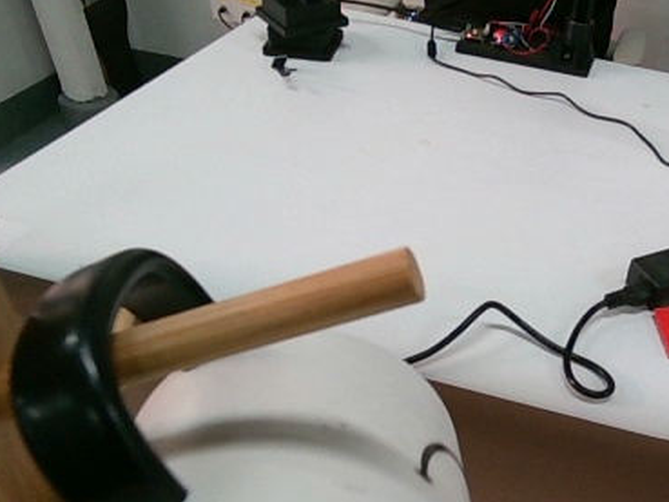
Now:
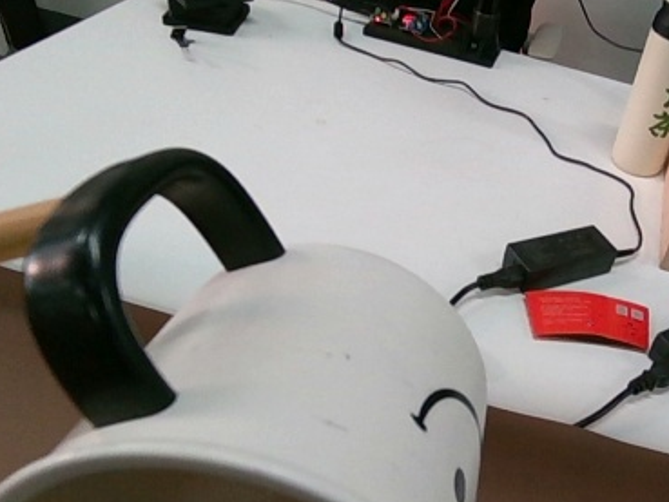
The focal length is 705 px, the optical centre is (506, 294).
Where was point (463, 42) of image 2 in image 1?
[556, 53]
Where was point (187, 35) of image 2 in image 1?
[288, 64]
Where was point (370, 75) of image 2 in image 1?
[468, 92]
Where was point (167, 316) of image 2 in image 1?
hidden
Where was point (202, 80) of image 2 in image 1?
[305, 108]
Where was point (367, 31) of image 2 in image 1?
[459, 48]
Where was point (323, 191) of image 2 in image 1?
[436, 212]
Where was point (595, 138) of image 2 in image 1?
out of view
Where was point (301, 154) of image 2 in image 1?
[410, 176]
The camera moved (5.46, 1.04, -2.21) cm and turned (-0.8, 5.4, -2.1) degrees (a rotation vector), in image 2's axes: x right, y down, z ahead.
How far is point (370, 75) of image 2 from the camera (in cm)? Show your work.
In image 1: (468, 92)
Lens distortion: small
With the camera's turn undone = (468, 92) rotated by (0.8, -5.4, 2.1) degrees = (408, 77)
Shift in x = 408 - 370 = 38 px
Pixels from centre = 408 - 506 = -98 px
Depth = (focal length * move right - pixels from centre * move ahead) / shift = (705 * 5.46 - (-98) * (-2.21)) / 38 = (3849.3 - 216.58) / 38 = 3632.72 / 38 = 95.6 cm
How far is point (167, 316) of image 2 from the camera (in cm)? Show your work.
In image 1: hidden, so can't triangulate
Depth ~ 55.8 cm
